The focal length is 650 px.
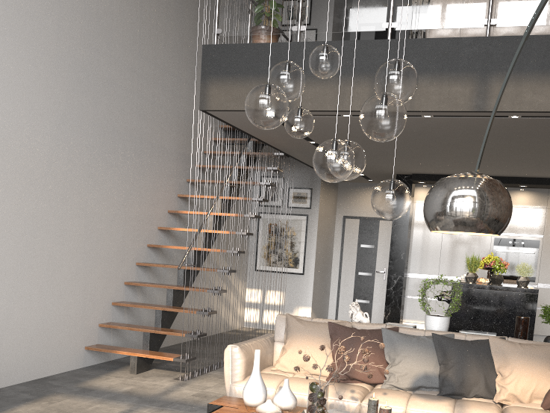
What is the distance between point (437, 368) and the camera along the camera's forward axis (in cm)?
486

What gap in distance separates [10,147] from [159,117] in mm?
2628

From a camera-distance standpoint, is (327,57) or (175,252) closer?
(327,57)

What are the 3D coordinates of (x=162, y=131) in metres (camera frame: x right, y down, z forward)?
(-1.37, -0.88, 8.29)

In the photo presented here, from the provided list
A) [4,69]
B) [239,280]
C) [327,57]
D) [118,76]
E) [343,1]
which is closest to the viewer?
[327,57]

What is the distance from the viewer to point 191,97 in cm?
902

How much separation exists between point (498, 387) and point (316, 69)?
2729 mm

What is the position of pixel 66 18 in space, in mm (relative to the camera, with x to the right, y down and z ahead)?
(-1934, -1710, 6540)

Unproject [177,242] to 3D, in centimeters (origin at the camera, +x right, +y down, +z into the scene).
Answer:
(-129, 48, 870)

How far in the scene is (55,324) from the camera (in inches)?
249

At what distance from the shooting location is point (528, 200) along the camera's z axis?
994cm

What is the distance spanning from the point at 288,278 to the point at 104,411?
6104 millimetres

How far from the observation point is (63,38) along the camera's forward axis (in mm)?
6495

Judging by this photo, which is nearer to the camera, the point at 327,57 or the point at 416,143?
the point at 327,57

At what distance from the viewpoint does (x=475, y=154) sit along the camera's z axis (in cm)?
789

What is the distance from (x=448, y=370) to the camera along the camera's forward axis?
4766mm

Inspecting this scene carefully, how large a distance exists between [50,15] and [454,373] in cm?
471

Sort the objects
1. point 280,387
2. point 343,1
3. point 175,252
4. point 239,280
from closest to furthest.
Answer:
point 280,387, point 343,1, point 175,252, point 239,280

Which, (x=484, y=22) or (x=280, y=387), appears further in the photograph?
(x=484, y=22)

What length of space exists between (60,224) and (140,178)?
1.57 metres

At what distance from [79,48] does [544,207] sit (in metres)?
6.85

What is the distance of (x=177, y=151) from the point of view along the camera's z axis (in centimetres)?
866

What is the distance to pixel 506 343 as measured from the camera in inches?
190
